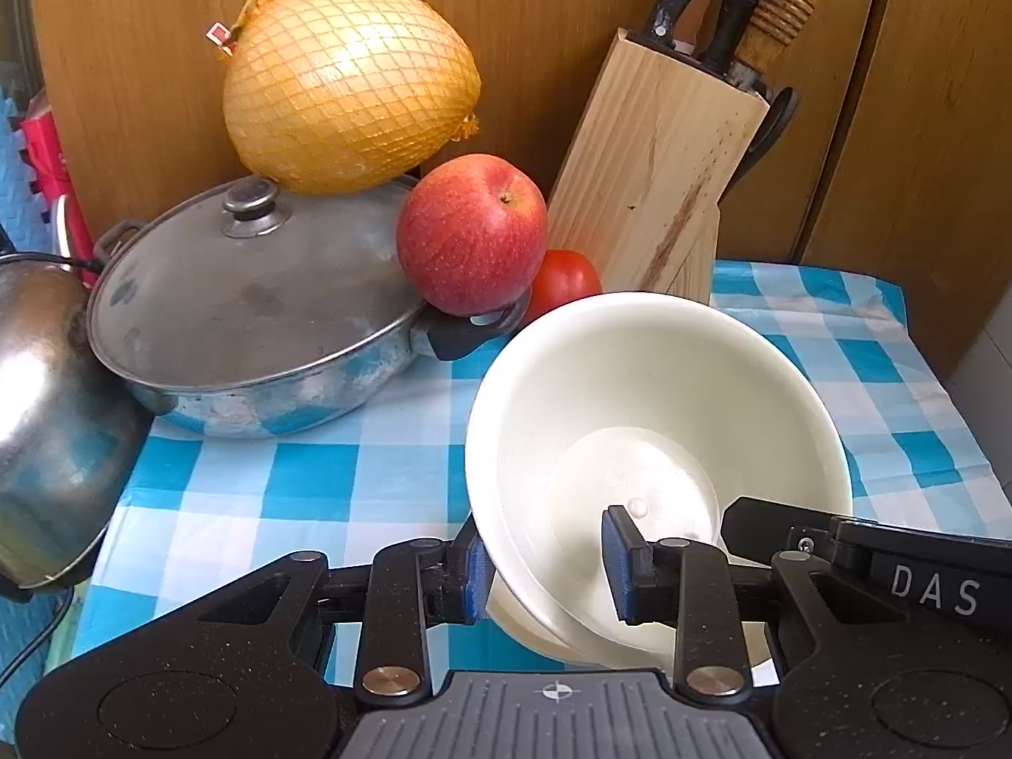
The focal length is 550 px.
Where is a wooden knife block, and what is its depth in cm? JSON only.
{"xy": [662, 137], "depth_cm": 34.5}
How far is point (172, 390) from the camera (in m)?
0.236
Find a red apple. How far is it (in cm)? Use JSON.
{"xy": [469, 237], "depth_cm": 25.9}
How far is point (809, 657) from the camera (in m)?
0.062
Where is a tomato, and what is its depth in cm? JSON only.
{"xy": [567, 277], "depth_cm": 38.0}
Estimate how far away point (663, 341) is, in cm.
17.5
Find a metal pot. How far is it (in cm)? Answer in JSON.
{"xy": [257, 310], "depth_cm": 26.7}
